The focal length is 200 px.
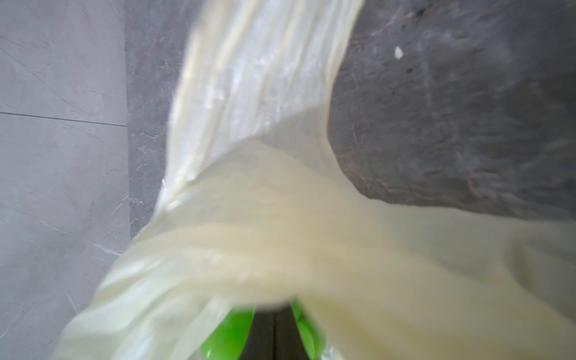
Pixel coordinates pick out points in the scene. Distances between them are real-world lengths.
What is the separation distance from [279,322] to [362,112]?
92mm

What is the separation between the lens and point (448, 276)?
80mm

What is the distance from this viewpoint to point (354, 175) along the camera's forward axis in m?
0.104

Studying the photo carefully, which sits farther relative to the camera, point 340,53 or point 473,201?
point 340,53

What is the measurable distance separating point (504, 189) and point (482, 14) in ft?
0.190

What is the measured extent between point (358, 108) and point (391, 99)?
0.014 metres

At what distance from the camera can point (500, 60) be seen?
0.069 metres

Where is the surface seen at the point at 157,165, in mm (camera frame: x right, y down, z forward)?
(-157, -19, 268)

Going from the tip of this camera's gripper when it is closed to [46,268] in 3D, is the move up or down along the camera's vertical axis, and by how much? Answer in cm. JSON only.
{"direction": "down", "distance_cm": 10.0}

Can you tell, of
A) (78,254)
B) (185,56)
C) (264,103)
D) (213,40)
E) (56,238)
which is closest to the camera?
(264,103)

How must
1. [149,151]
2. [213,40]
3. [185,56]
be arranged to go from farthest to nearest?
[149,151] > [185,56] > [213,40]

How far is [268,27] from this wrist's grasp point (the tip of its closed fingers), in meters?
0.147

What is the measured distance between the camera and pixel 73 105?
351 millimetres

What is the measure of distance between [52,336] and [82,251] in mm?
161

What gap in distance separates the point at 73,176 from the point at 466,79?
1.733 ft

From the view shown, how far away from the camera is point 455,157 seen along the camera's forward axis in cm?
7.8

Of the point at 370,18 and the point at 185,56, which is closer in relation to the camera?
the point at 370,18

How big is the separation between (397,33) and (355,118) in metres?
0.036

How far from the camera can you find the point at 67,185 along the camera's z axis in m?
0.364

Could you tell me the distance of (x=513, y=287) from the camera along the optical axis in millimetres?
70

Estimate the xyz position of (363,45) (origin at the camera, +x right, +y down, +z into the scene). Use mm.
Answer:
(42, -60, 96)

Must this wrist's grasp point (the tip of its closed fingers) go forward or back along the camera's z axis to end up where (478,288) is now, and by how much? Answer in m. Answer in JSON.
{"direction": "back", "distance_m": 0.019}

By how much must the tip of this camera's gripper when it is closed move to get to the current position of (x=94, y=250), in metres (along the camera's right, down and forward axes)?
(-0.368, 0.084, 0.319)

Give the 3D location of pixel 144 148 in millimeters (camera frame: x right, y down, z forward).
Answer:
(-191, -44, 295)

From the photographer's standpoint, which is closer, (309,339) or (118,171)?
(309,339)

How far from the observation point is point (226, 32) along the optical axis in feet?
0.503

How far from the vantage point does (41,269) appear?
0.361 m
